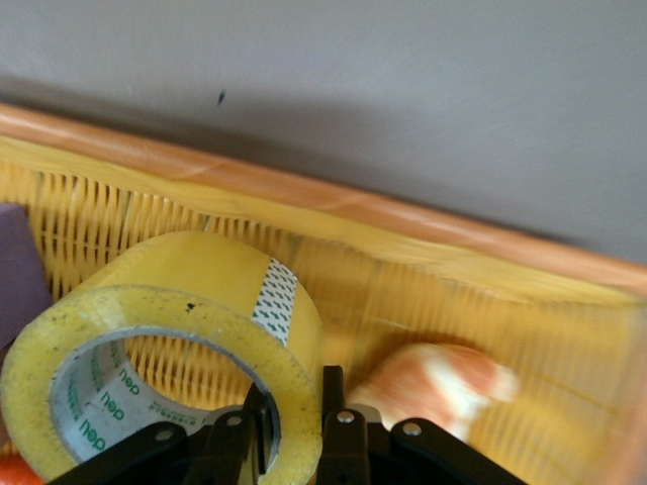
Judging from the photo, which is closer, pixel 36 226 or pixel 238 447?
pixel 238 447

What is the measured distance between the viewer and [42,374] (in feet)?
0.420

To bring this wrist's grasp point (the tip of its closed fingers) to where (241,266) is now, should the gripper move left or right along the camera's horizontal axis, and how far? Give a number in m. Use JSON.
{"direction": "left", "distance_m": 0.022}

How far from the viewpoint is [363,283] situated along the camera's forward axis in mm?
208

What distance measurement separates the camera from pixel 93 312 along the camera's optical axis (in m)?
0.121

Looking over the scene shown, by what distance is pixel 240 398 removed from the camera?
0.232 meters

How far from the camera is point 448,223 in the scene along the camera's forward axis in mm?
135

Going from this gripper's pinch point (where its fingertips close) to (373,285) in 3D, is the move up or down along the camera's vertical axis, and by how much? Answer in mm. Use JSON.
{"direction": "up", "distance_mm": 38}

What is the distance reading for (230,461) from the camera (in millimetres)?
91

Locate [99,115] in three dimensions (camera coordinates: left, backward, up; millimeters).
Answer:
(115, -197, 65)

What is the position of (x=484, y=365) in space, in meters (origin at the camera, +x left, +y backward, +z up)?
(-0.078, -0.192, -0.060)

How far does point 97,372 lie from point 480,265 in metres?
0.166

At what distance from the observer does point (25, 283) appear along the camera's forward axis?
0.197 m

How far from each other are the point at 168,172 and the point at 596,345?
185 millimetres

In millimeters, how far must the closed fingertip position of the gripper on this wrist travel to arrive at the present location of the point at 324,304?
57

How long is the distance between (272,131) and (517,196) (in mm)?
129

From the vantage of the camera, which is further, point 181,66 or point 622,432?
point 181,66

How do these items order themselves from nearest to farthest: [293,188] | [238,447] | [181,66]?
1. [238,447]
2. [293,188]
3. [181,66]

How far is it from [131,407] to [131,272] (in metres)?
0.084

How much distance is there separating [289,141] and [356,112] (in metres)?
0.036

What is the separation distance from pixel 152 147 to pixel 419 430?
0.120 meters

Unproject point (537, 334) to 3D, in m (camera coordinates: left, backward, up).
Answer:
(-0.103, -0.190, -0.045)

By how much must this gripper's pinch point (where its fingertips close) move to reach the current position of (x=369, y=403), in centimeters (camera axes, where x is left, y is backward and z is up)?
(-3.2, -2.9, -1.9)

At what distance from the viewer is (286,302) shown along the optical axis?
0.150m

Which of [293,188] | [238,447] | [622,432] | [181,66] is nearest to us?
[238,447]

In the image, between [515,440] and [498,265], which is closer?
[498,265]

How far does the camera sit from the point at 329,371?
153 mm
